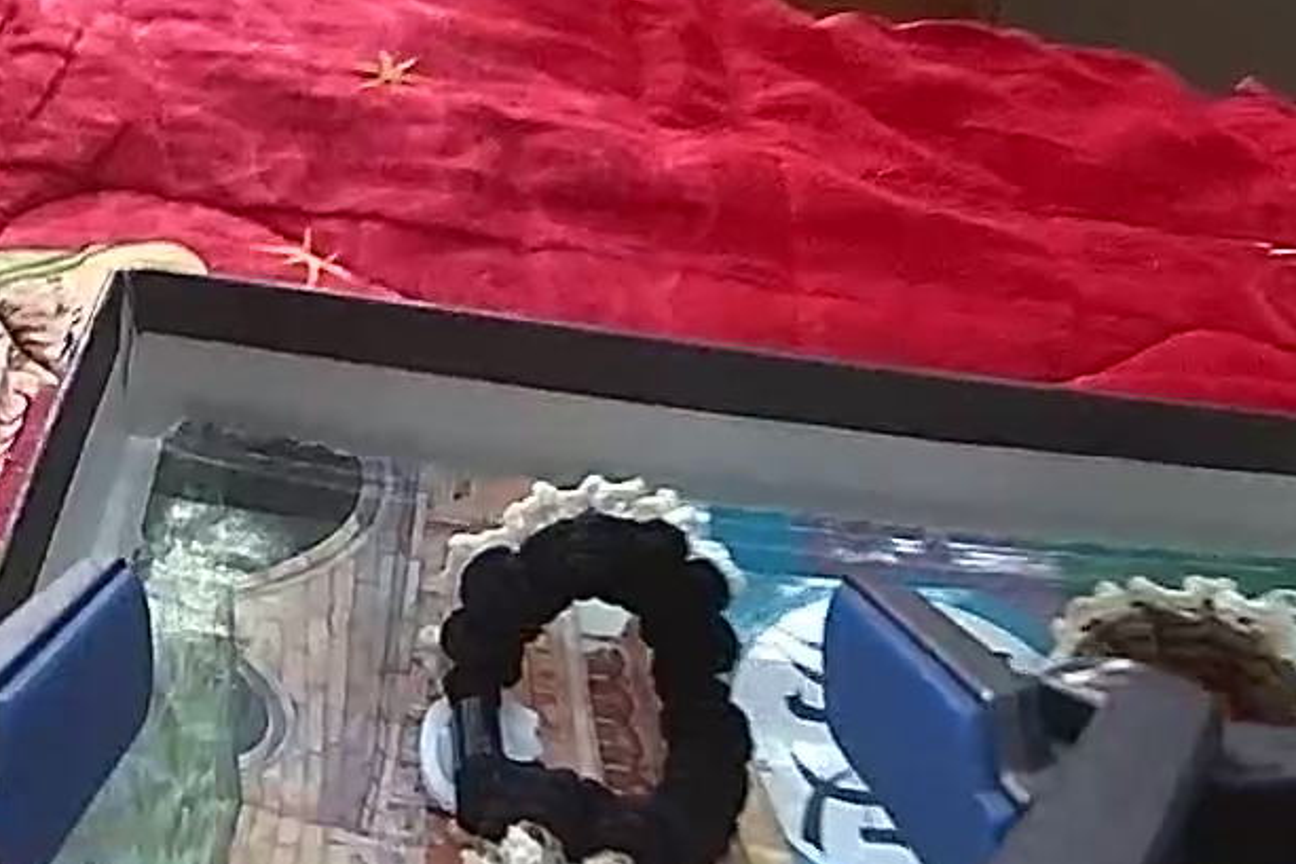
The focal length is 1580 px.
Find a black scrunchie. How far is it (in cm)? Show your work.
Location: (584, 560)
Endpoints: (453, 716), (727, 689)
Span in the image = √((727 − 453)² + (716 − 689)²) = 275 px
Actual span ≈ 4.3 cm
Depth = focal length × actual span ÷ span in the image = 1580 × 4.3 ÷ 275 = 24.7 cm
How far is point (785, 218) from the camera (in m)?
0.410
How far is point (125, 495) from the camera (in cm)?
27.8
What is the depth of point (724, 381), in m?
0.301
